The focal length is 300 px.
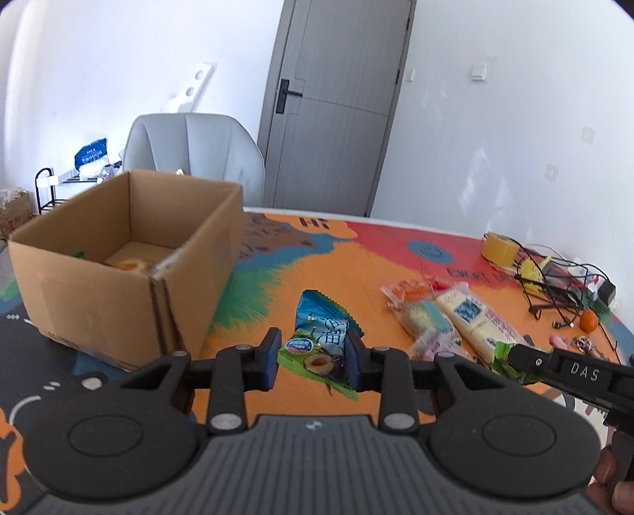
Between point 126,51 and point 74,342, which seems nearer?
point 74,342

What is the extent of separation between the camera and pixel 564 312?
399mm

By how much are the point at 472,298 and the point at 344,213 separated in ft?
6.104

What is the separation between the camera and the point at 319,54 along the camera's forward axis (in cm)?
151.5

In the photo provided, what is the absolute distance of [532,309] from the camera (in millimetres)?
372

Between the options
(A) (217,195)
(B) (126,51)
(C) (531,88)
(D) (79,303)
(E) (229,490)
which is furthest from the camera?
(B) (126,51)

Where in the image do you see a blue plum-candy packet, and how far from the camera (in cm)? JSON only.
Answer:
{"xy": [318, 336], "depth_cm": 14.2}

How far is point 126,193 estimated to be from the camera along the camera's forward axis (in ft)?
0.994

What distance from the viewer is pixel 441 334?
258 mm

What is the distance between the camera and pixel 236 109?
5.292 ft

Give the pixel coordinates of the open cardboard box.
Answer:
[130, 261]

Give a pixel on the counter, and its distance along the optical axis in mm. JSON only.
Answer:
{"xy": [357, 269], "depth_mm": 402}

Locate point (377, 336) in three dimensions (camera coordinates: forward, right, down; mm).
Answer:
(286, 64, 71)

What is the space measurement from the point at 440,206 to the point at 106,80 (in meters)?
2.184

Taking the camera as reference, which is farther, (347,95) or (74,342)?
(347,95)

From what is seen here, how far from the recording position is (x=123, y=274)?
13.5cm

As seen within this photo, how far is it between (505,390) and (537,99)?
45.92 inches

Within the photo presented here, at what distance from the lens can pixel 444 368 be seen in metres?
0.086

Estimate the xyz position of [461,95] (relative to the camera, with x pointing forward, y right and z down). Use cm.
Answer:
(111.5, 71.4, -81.7)

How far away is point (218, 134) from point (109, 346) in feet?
2.822
